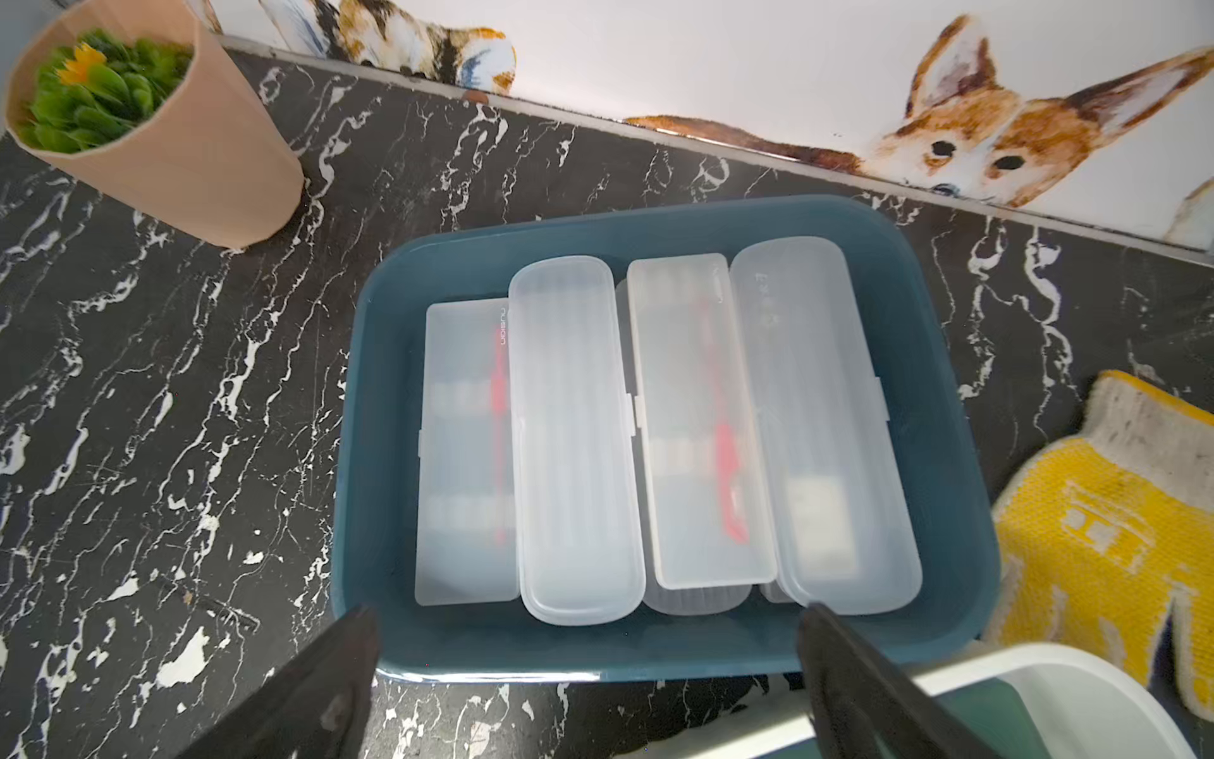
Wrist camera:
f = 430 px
(1) Across, is the frosted white pencil cases bigger than 200 mm?
a. No
b. Yes
Solution: a. No
(2) How far from the camera would you say the blue storage box is?
a. 413 mm
b. 269 mm
Solution: b. 269 mm
